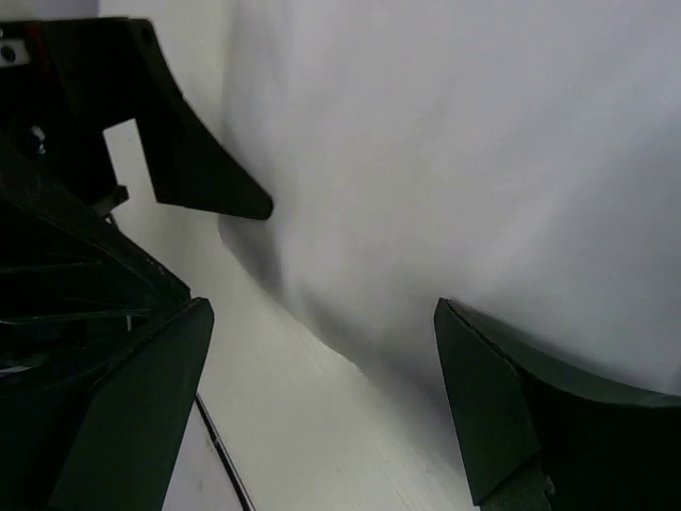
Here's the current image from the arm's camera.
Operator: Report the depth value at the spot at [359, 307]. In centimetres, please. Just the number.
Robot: 21.2
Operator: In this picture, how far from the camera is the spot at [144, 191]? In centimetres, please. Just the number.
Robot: 45.1
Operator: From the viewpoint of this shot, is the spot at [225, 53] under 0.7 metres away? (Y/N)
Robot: Y
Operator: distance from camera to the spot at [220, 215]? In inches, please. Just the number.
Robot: 12.5
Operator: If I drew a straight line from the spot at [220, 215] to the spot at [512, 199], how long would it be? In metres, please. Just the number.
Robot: 0.229
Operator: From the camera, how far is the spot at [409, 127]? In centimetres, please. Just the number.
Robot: 17.4
